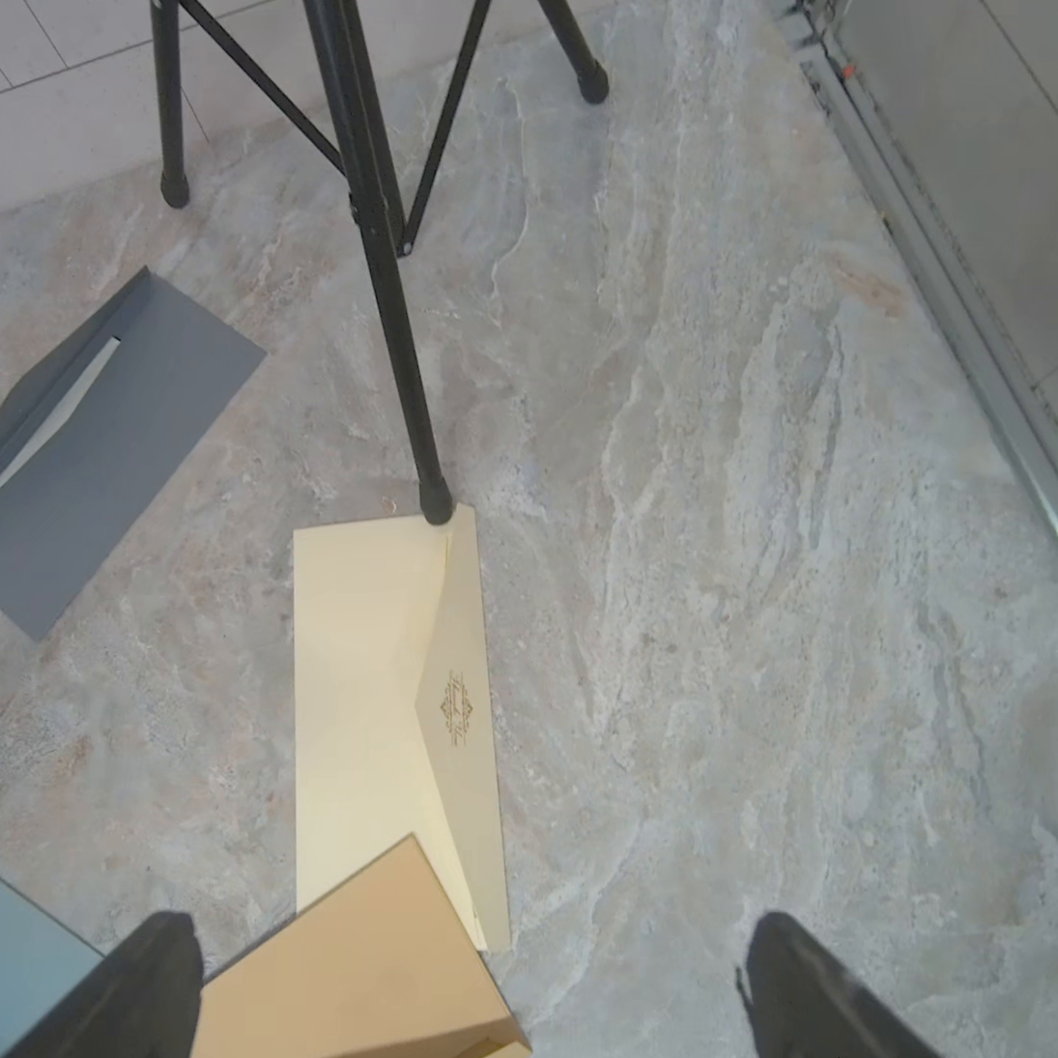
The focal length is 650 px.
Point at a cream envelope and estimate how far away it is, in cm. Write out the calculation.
Location: (392, 700)
Edges: (296, 743), (491, 727)
Apparent size = √((491 - 296)² + (743 - 727)²) = 196 px
Actual size ≈ 11.1 cm
Distance = focal length · actual size / apparent size = 650 · 11.1 / 196 = 36.8 cm
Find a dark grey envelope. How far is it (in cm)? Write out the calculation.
Location: (32, 539)
Edges: (13, 388), (151, 497)
Apparent size = √((151 - 13)² + (497 - 388)²) = 176 px
Actual size ≈ 10.8 cm
Distance = focal length · actual size / apparent size = 650 · 10.8 / 176 = 39.9 cm
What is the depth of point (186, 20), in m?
0.41
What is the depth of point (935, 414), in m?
0.38
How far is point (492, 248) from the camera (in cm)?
43.4
